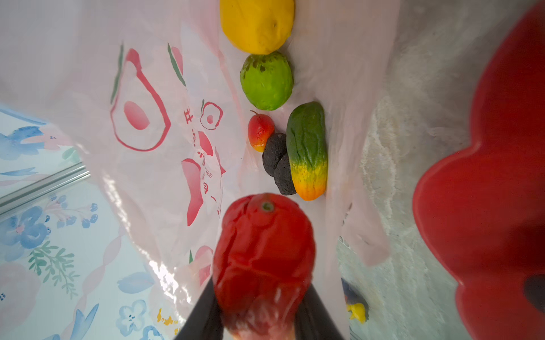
Q1. how wide the large green-and-yellow fruit at column 305, row 131 is? In centimeters, please. A rough figure will do. Tell me briefly.
A1. That'd be about 5 cm.

Q2. How long is the large green-and-yellow fruit at column 305, row 131? In centimeters, please. A rough figure will do. Tell me briefly.
A2. I make the large green-and-yellow fruit at column 305, row 131 about 12 cm.

Q3. Which has more distance from the camera: the green fruit at column 265, row 72 or the red plate? Tell me briefly.
A3. That's the green fruit.

Q4. Along the viewing direction, how far away is the large green-and-yellow fruit at column 305, row 131? In centimeters, please. A rough figure will do. Tell me briefly.
A4. 22 cm or so.

